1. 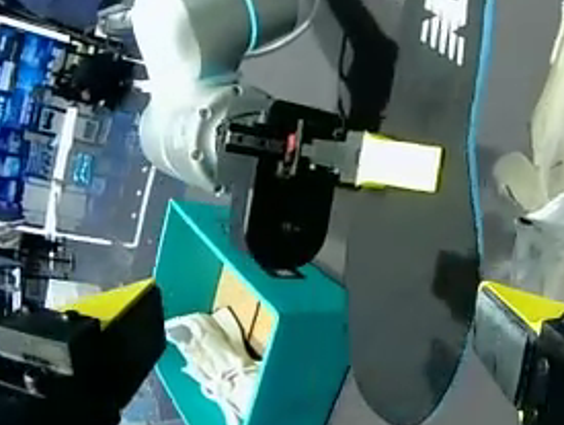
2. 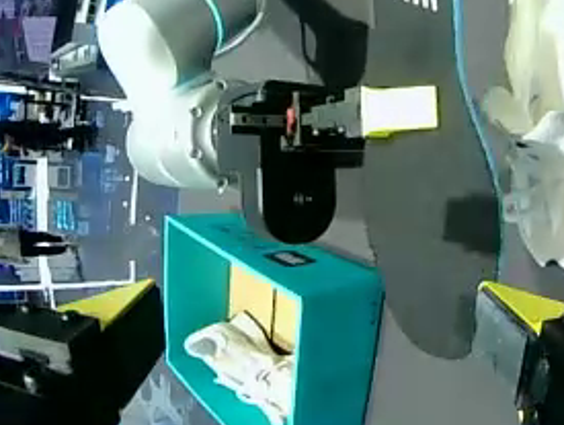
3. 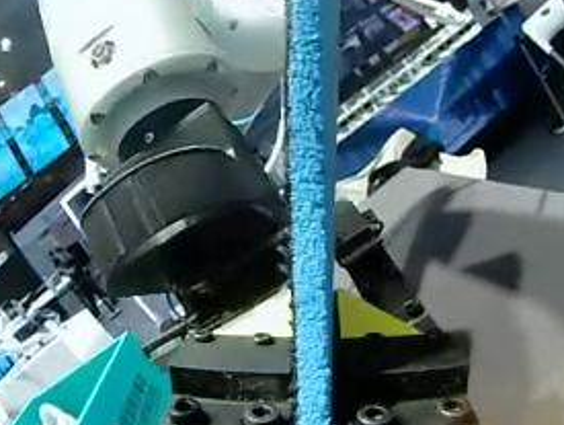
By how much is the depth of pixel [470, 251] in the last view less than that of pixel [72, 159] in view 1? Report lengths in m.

4.92

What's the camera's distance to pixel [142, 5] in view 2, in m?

0.35

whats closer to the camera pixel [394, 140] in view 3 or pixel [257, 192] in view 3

pixel [257, 192] in view 3

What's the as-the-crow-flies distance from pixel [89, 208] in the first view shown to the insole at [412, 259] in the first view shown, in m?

5.76

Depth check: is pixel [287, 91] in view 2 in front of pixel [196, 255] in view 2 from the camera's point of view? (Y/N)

Y.

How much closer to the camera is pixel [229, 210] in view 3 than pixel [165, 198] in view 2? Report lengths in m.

3.46

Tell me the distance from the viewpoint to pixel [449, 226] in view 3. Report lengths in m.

0.58

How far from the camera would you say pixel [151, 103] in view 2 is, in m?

0.41

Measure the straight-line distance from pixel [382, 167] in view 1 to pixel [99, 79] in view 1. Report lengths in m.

5.46

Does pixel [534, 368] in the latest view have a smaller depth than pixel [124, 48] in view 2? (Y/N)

Y.

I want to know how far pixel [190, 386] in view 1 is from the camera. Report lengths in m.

0.67

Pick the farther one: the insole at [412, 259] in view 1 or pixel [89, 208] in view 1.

pixel [89, 208] in view 1

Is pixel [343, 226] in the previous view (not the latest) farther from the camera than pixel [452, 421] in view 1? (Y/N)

Y.

